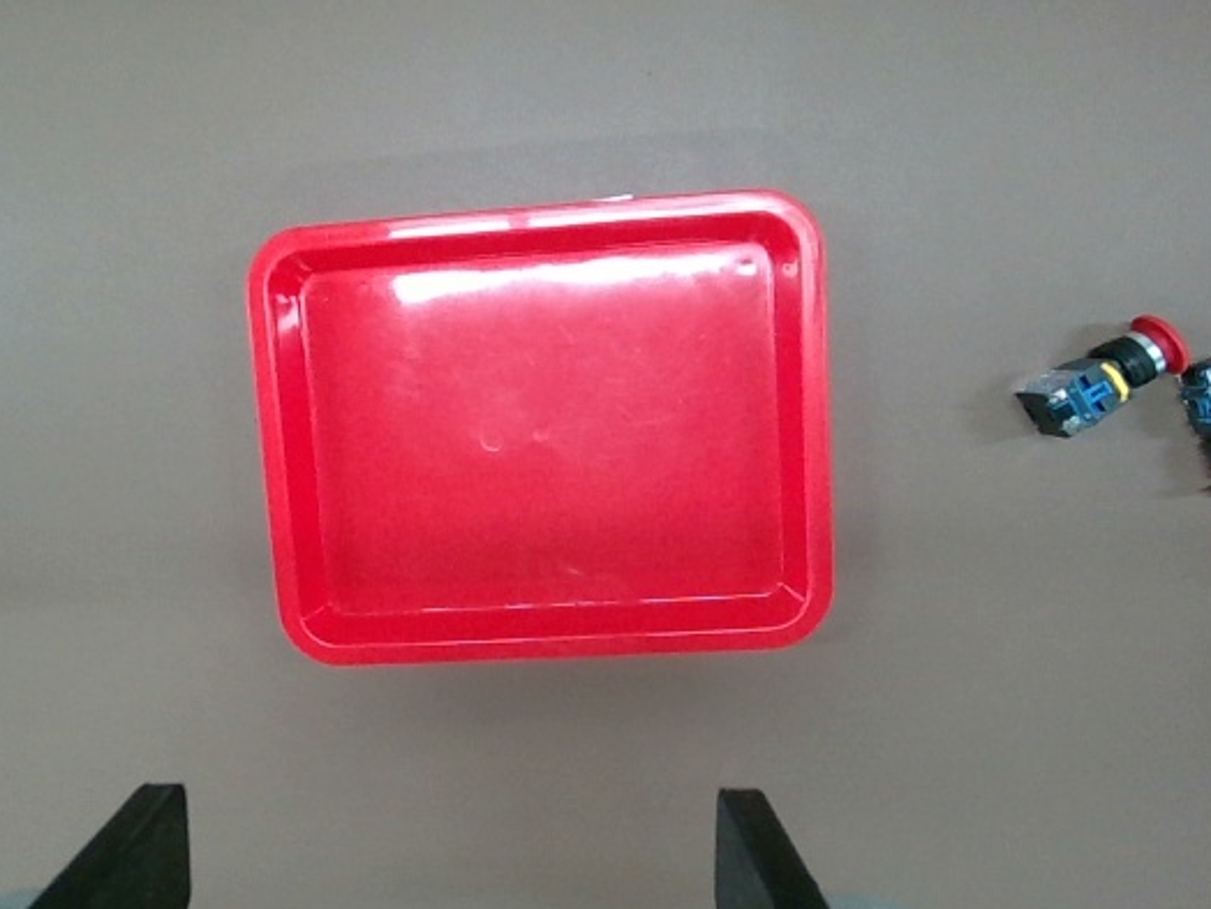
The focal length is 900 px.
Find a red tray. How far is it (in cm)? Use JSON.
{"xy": [539, 424], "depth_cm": 54.7}
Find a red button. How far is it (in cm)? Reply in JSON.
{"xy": [1103, 382], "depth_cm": 48.8}
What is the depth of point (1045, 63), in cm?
49.7
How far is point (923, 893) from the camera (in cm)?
56.9
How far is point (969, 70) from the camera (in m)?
0.50
